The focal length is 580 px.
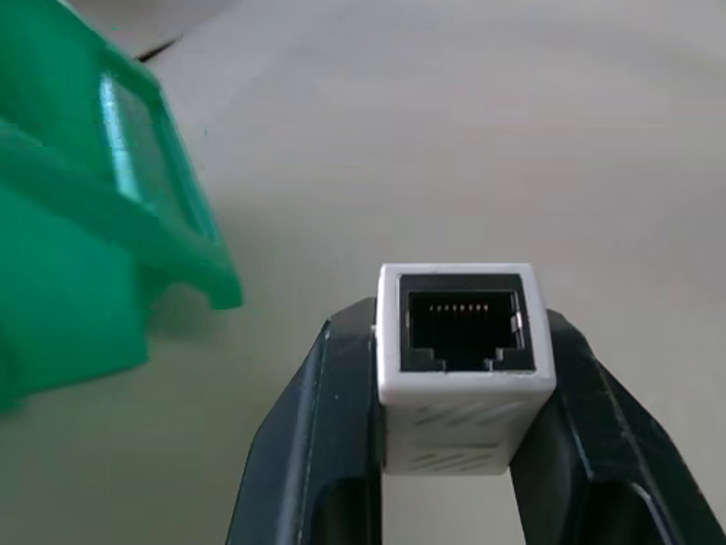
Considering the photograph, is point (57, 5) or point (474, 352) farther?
point (57, 5)

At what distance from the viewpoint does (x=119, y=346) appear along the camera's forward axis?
0.142 m

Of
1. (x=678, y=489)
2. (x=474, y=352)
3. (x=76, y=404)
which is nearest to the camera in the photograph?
(x=678, y=489)

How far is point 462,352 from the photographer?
0.255 feet

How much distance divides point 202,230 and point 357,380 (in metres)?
0.091

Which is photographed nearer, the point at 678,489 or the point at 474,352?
the point at 678,489

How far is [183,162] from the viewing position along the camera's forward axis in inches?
6.73

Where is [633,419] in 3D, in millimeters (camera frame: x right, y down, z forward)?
(31, 17, 63)

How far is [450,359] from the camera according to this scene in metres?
0.071

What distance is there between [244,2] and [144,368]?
1.009ft

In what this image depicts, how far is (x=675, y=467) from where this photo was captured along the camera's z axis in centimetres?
6.0

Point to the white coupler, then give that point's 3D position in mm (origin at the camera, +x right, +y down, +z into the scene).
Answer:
(465,345), at (14, 10, 78)

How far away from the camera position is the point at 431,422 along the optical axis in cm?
7.0

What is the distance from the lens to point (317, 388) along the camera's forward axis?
0.069 metres

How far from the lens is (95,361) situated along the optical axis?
14.2 cm

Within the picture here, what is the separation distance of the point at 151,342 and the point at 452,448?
0.355ft

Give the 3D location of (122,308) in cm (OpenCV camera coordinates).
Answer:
(-5.5, 0.8, 13.4)

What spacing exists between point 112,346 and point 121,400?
0.015 meters
